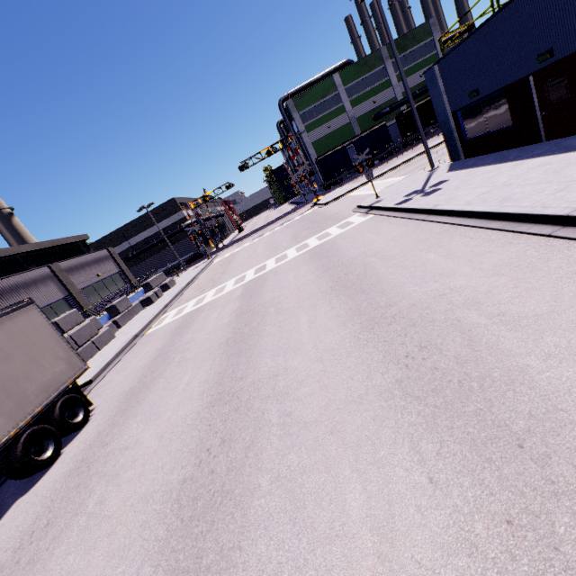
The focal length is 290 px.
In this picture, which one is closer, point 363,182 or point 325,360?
point 325,360

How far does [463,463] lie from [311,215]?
28063 millimetres

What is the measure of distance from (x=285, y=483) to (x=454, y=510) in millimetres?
1945

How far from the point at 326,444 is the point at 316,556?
1245 mm

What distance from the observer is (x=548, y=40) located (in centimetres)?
948

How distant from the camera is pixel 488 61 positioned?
11.8 metres

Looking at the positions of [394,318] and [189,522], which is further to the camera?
[394,318]

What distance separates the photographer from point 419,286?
648 cm

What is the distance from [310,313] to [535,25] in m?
12.3

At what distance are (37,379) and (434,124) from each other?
172ft

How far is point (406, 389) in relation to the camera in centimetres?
412

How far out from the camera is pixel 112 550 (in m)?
4.10

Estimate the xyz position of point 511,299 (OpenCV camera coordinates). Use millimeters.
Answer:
(3658, 184, 4711)

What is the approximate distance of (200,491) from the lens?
4270 millimetres

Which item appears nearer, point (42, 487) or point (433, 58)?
point (42, 487)

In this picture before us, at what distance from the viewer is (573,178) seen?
695 cm

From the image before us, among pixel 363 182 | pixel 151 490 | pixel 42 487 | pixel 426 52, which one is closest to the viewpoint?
pixel 151 490

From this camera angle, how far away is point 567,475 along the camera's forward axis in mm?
2475

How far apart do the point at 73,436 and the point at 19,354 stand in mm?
2802

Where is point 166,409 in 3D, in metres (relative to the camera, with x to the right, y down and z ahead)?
(-2.99, 2.99, 7.12)

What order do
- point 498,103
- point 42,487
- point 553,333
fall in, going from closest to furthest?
point 553,333 → point 42,487 → point 498,103

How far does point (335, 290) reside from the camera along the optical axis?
8.69m

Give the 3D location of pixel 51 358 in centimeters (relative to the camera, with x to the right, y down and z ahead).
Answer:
(-710, 212, 866)
